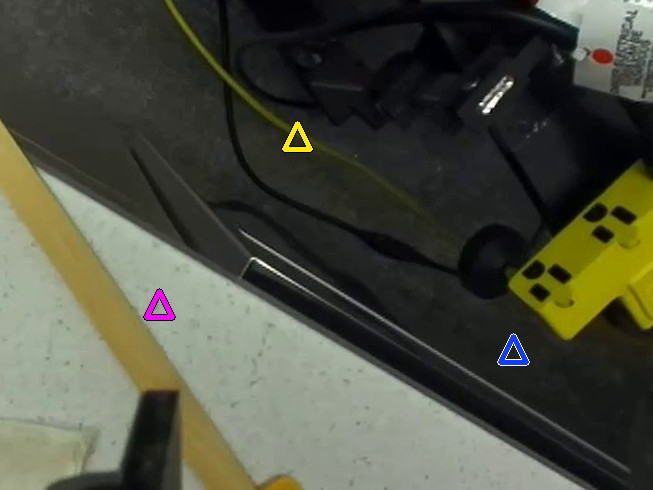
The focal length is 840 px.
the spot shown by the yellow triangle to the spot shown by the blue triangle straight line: 44.8cm
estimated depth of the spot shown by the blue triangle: 126.0cm
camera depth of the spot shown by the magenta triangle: 32.6cm
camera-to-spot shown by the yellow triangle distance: 113.6cm
